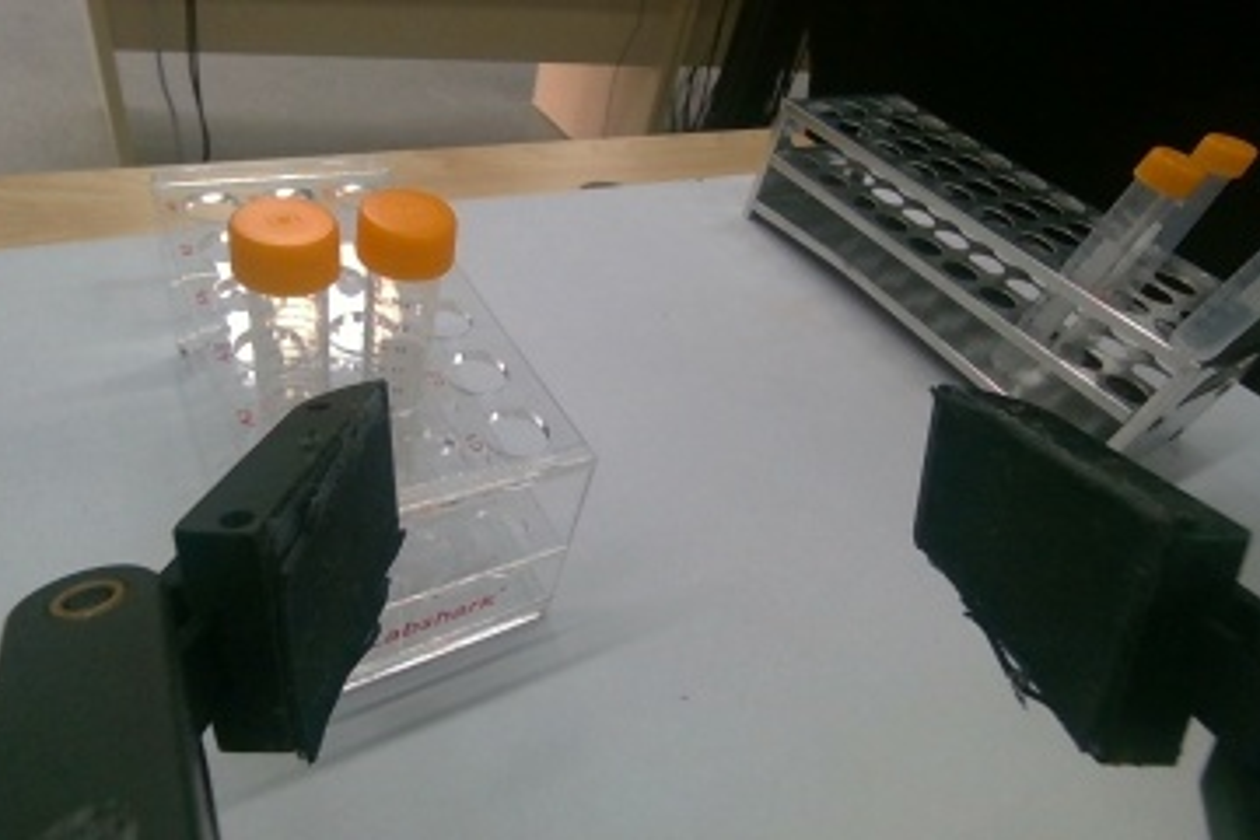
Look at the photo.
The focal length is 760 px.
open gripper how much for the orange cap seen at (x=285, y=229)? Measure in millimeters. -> 20 mm
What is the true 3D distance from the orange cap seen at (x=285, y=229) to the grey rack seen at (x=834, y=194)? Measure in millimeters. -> Just about 344 mm.
